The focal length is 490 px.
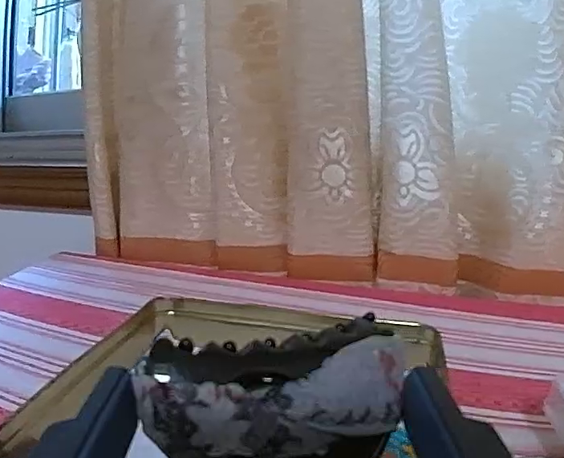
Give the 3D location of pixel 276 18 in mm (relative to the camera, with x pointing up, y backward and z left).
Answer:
(217, -474, 5)

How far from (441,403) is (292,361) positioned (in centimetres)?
3.6

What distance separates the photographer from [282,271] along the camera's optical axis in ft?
1.78

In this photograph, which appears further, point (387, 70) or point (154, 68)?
point (154, 68)

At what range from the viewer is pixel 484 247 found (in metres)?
0.50

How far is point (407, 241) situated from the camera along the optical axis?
49.7 cm

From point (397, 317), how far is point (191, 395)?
0.38 m

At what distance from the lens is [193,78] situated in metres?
0.49

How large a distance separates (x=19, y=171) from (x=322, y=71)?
0.47 metres

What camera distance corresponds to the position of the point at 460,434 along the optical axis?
0.281ft

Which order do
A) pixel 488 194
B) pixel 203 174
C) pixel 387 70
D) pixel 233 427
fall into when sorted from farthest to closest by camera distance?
pixel 203 174
pixel 488 194
pixel 387 70
pixel 233 427

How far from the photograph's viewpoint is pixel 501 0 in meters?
0.43

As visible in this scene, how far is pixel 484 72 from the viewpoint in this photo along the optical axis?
0.46 m

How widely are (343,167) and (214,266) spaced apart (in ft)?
0.62

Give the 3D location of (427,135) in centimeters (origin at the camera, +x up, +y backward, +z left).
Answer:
(9.1, -45.5, -14.0)

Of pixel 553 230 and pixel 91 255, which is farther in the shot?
pixel 91 255

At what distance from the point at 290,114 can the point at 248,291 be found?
186mm

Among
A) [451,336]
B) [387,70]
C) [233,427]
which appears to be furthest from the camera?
[387,70]

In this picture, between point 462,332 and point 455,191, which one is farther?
point 455,191

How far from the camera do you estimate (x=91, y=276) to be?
0.51 meters

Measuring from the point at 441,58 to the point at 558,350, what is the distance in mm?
292

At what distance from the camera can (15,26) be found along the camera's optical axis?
2.435 ft

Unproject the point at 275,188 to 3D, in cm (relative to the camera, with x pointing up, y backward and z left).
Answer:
(4.3, -52.3, 0.7)
